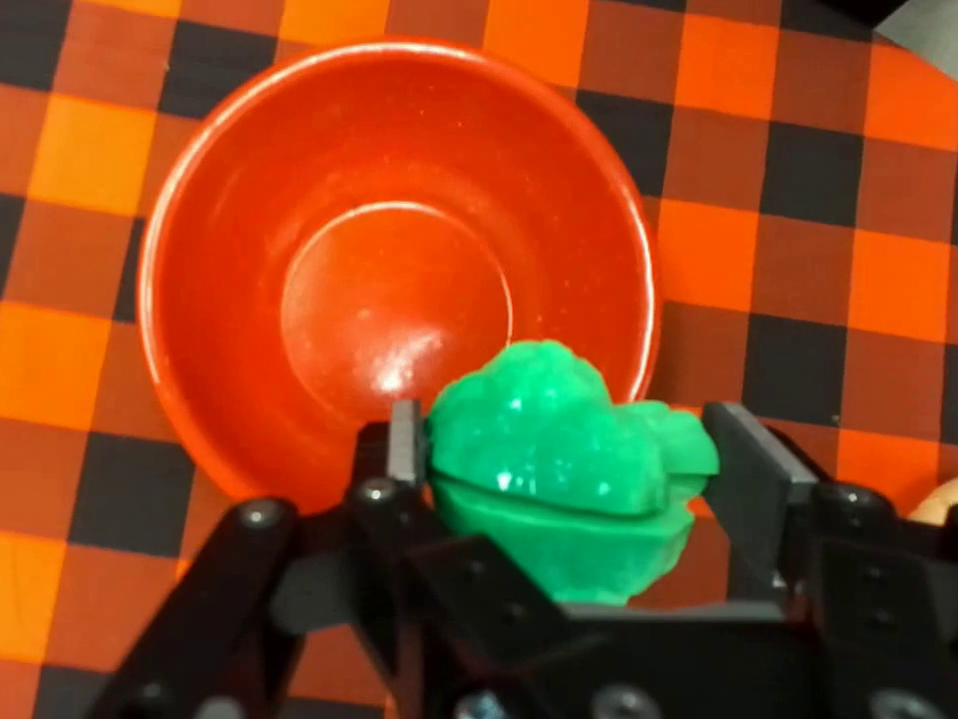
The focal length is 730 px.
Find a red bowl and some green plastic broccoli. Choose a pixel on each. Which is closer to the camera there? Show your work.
Red bowl: pixel (395, 223), depth ≈ 28.3 cm
Green plastic broccoli: pixel (572, 472), depth ≈ 13.1 cm
Comparison: 13.1 < 28.3
Closer: green plastic broccoli
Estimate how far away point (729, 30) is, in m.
0.305
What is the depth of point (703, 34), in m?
0.304
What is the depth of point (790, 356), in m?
0.290
